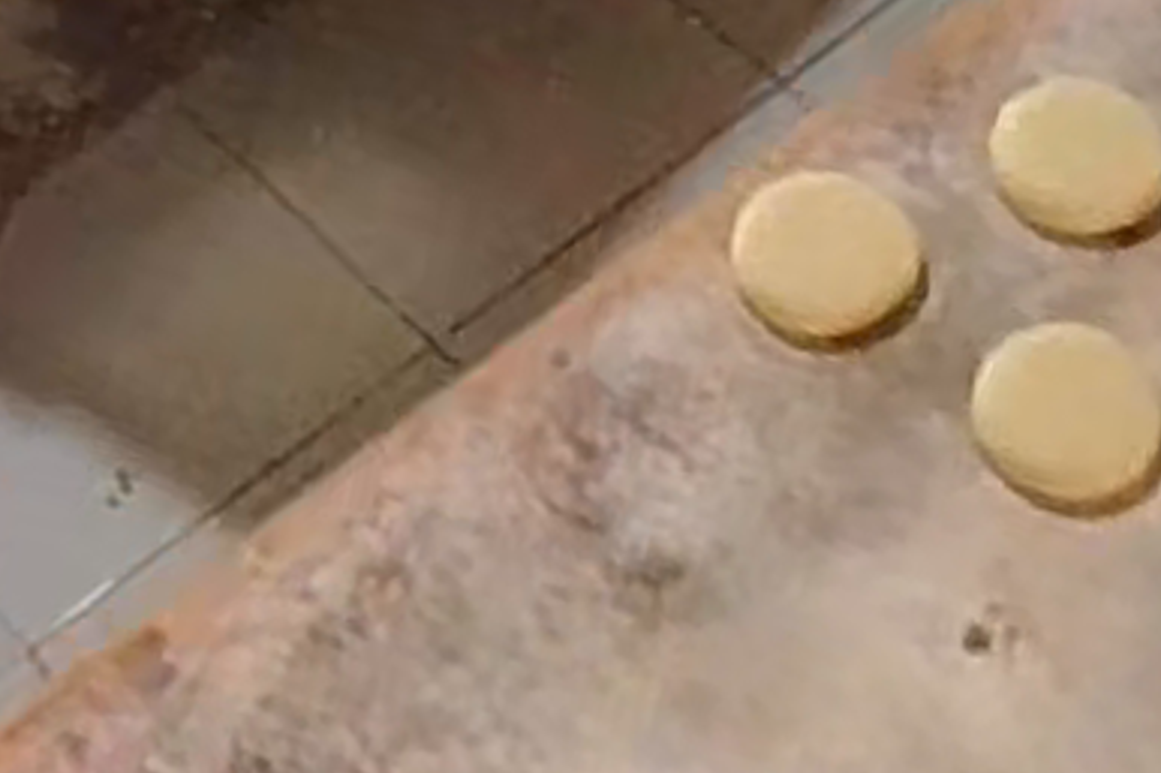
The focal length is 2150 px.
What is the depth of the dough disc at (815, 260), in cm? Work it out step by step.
Edges: (728, 260), (926, 261)
True size ~ 5.7 cm
Size in the image = sqrt((926 - 728)**2 + (261 - 260)**2) = 198 px
Distance from the camera = focal length * true size / size in the image = 2150 * 5.7 / 198 = 61.9 cm
